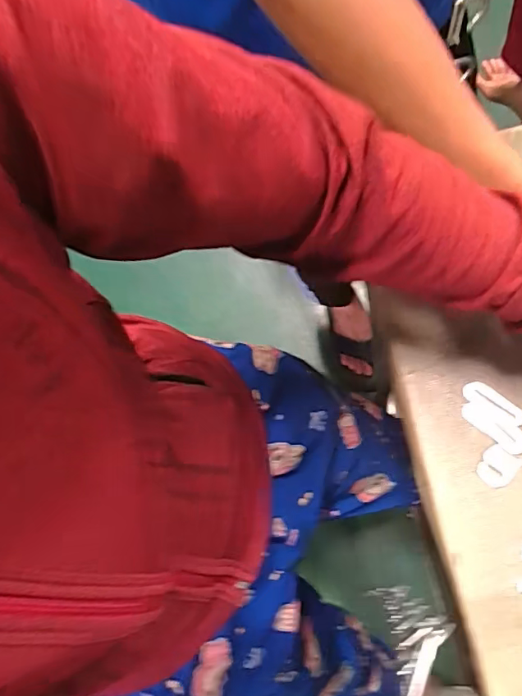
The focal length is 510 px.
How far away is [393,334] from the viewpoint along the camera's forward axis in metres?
0.43

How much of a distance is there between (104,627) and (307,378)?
32.2cm

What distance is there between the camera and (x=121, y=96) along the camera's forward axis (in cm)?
20.4

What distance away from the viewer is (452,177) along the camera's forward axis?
0.988 feet

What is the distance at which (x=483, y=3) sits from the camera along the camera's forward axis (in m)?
1.22

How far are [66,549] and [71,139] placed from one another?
0.17m

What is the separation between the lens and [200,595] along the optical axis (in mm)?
385

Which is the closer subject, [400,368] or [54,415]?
[54,415]

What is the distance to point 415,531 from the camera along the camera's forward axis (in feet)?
3.52

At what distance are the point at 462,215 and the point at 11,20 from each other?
214 millimetres

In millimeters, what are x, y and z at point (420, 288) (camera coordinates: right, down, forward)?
(109, -35, 331)

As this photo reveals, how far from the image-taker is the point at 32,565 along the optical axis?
9.20 inches

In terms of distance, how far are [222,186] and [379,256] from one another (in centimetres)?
11.5

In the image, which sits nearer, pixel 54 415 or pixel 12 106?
pixel 12 106

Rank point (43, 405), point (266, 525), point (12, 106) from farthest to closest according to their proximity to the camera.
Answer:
1. point (266, 525)
2. point (43, 405)
3. point (12, 106)

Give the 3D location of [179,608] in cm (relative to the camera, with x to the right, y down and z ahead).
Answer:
(-5.5, 19.6, 37.4)

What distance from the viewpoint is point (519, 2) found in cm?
103.8

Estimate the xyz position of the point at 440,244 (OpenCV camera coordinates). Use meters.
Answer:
(0.110, -0.058, 0.300)

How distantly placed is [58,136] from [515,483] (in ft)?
1.17

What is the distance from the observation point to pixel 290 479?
511 mm

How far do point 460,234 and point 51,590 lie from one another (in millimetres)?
276

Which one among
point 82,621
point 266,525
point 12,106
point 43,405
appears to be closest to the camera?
point 12,106

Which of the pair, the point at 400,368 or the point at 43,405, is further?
the point at 400,368
